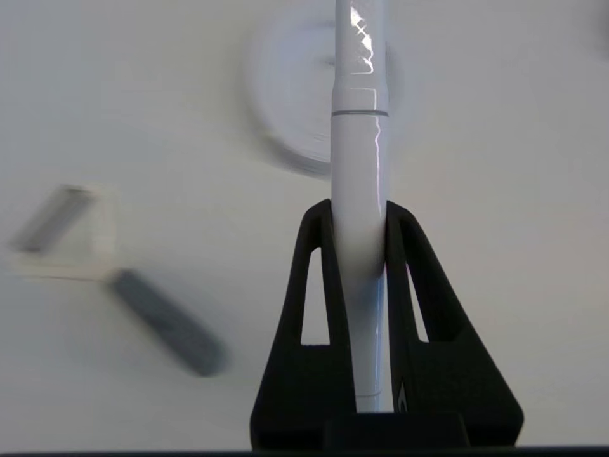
the marker near (359,159)/the spot at pixel (572,418) farther from lens = spot at pixel (572,418)
the spot at pixel (349,68)/the spot at pixel (394,52) farther from lens = spot at pixel (394,52)
the spot at pixel (63,135)/the spot at pixel (354,132) farther from lens = spot at pixel (63,135)
